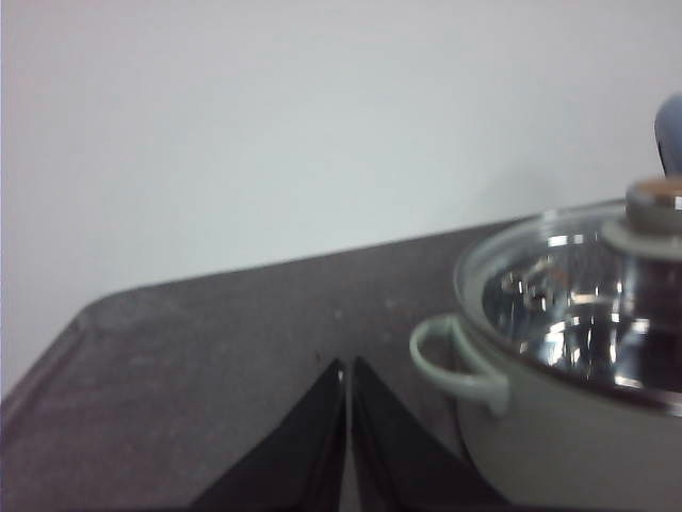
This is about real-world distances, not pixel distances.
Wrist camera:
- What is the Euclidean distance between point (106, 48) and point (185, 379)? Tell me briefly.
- approx 46.3 cm
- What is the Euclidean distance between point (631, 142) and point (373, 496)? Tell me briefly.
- approx 84.3 cm
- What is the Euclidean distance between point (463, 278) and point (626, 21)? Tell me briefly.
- approx 60.8 cm
